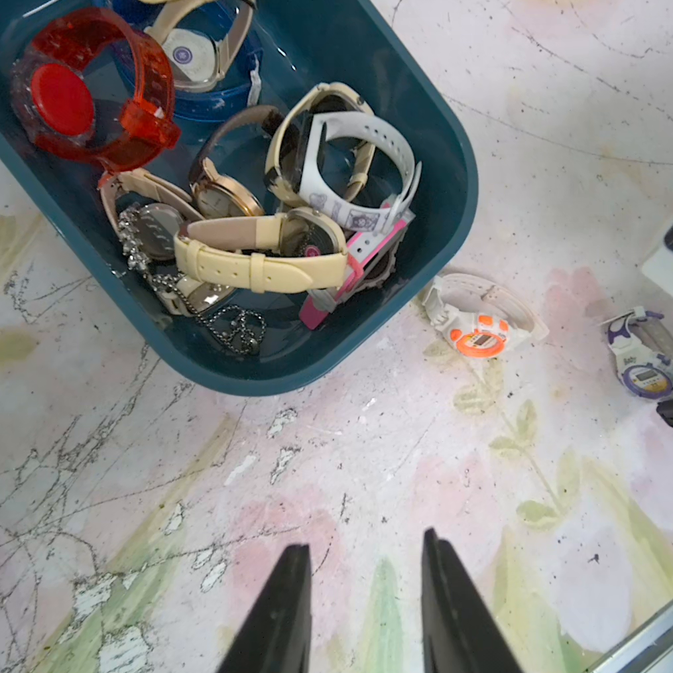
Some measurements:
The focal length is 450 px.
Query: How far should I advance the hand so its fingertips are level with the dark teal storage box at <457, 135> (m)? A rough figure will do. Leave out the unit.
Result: 0.16
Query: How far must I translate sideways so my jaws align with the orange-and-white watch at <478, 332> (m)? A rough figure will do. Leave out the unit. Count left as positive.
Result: -0.06
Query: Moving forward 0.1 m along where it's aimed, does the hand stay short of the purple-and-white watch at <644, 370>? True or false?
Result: true
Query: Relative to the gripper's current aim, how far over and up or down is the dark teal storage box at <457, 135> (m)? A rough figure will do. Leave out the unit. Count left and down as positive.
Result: -0.04, -0.06
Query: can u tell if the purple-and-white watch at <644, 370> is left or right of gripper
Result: right
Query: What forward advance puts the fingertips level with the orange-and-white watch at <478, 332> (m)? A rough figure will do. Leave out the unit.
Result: 0.15
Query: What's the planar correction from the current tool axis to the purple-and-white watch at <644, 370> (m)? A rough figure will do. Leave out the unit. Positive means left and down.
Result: -0.17, 0.06
